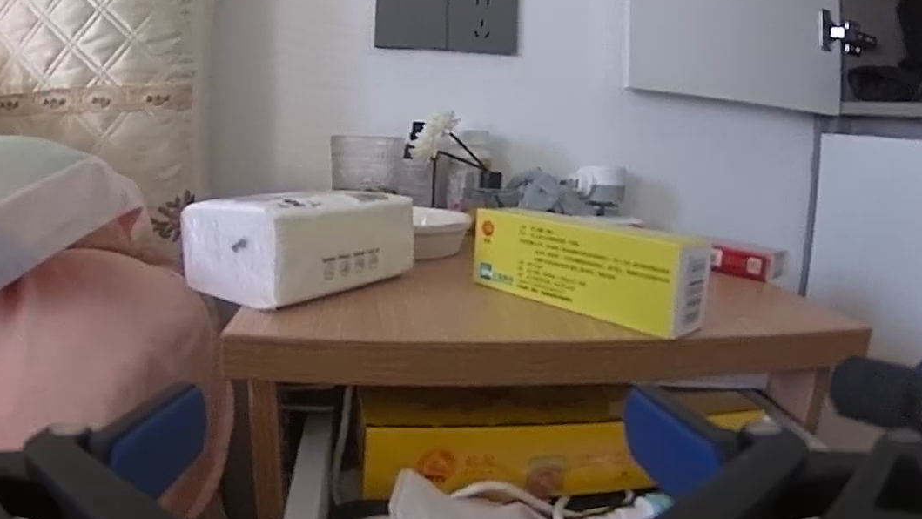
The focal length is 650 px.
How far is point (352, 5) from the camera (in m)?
0.726
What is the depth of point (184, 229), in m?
0.392
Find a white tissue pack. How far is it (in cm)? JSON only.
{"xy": [265, 251], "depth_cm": 35.1}
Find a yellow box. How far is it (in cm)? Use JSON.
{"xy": [633, 278], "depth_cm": 34.4}
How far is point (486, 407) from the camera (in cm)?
37.7
